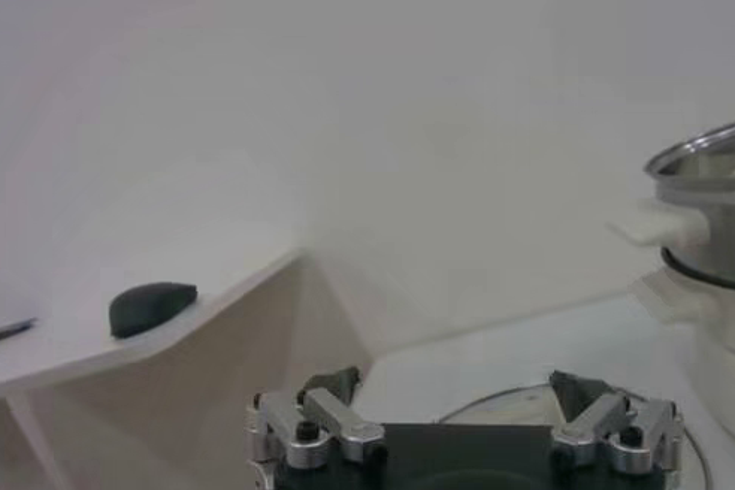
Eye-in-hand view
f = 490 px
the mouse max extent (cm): 10
